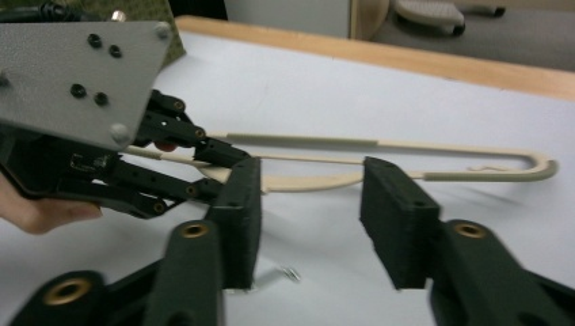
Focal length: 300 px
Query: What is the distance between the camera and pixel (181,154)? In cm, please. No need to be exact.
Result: That's 29 centimeters.
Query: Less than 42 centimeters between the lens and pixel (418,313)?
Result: Yes
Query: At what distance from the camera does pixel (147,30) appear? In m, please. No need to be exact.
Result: Looks like 0.13 meters.
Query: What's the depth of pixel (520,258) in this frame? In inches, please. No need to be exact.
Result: 8 inches.
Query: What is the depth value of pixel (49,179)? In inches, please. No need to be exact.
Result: I'd estimate 5 inches.
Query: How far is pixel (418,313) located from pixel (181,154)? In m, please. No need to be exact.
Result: Around 0.24 meters, point to point.
